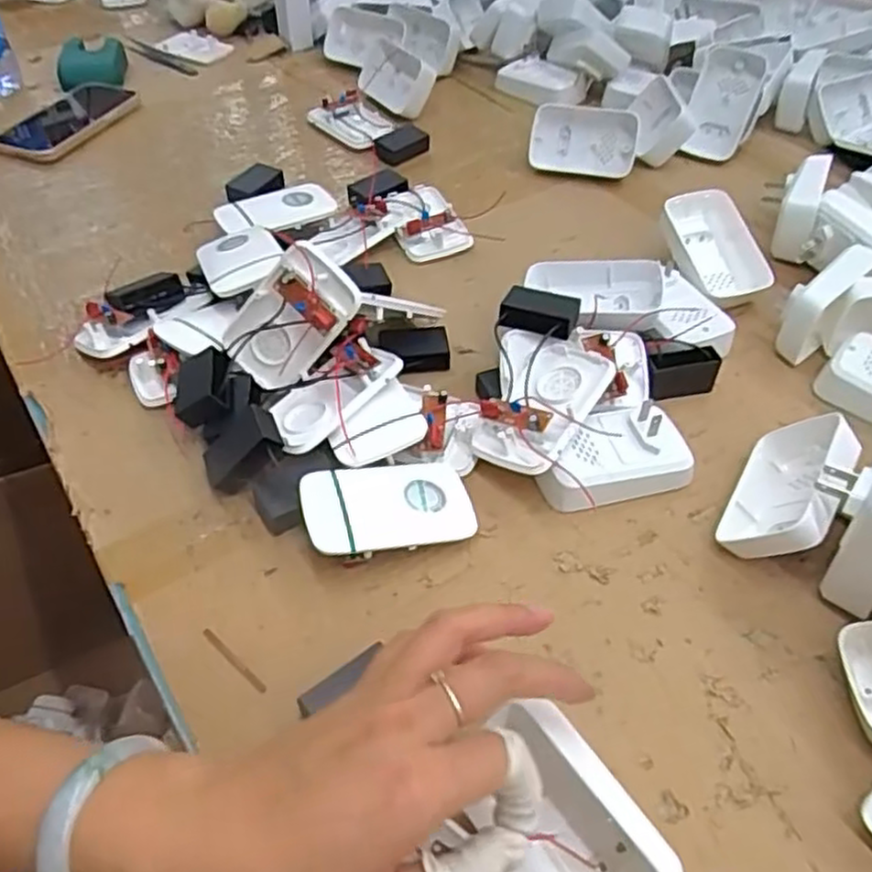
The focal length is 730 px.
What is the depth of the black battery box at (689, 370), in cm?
49.7
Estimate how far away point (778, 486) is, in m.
0.399
